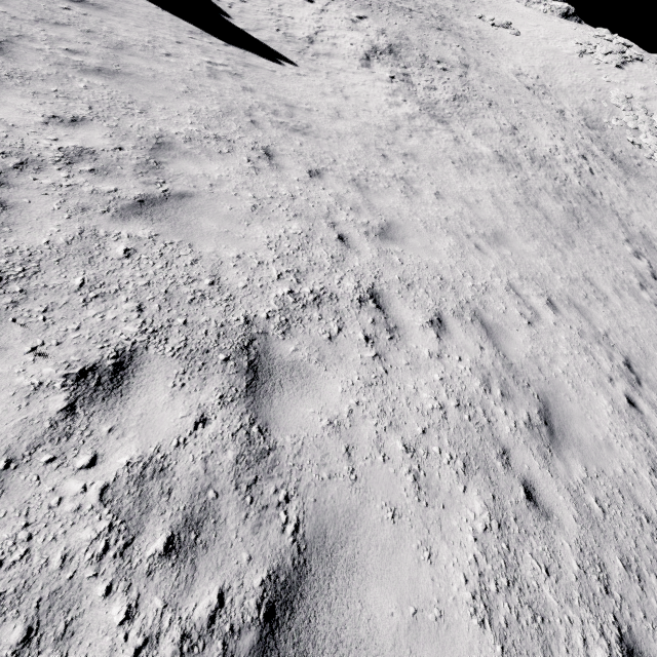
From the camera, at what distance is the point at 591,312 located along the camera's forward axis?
8.05m

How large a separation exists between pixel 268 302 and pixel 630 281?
1250cm

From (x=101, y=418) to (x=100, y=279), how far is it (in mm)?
1372

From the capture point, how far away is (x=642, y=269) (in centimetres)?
1198

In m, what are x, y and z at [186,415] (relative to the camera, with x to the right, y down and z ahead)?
(-1.07, 0.66, 2.48)

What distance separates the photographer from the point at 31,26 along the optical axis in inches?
235

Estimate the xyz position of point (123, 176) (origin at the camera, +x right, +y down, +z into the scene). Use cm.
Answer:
(-258, -192, 413)

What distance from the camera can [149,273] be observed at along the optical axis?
324 cm

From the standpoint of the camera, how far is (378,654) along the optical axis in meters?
2.01

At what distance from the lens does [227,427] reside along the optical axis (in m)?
2.55

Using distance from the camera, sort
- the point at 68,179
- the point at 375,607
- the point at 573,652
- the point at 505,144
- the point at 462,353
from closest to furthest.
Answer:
the point at 375,607
the point at 573,652
the point at 68,179
the point at 462,353
the point at 505,144

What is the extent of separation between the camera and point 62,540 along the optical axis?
177 cm

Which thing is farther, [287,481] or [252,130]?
[252,130]

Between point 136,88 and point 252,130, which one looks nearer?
point 136,88

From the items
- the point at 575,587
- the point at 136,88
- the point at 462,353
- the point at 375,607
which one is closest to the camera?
the point at 375,607

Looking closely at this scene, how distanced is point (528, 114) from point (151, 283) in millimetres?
26828

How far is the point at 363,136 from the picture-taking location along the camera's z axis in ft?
33.7

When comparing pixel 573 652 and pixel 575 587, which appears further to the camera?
pixel 575 587

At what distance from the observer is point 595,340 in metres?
7.04

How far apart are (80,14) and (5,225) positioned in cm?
809

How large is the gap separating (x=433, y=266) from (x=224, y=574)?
18.4ft

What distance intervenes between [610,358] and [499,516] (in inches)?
223

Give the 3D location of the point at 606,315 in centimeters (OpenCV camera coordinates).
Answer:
(696, -32, 823)
